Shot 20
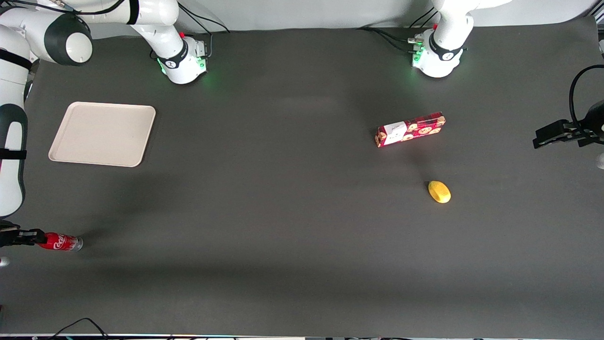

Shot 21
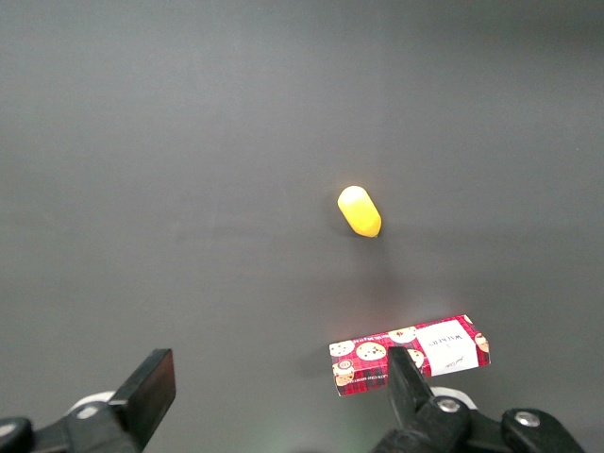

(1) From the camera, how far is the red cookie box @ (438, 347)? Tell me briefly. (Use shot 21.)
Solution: Approximately 21.9 inches.
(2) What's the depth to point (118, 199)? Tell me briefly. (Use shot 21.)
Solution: Approximately 22.6 inches.
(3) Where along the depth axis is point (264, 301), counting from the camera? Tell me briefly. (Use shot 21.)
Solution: The camera is 24.1 inches from point (264, 301).
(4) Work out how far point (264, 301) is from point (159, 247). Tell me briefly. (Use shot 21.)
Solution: About 7.5 inches, straight-line.
